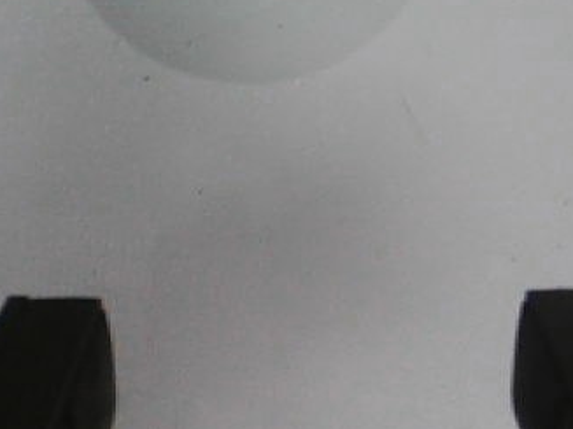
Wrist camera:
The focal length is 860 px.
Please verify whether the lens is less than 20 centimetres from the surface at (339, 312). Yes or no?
no
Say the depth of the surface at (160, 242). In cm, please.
Approximately 29.3 centimetres.
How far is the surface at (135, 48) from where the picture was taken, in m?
Maybe 0.301 metres.
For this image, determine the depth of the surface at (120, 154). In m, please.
Close to 0.296 metres.
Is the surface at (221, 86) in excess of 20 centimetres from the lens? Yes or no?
yes
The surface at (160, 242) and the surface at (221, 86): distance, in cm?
My estimate is 5.8 centimetres.
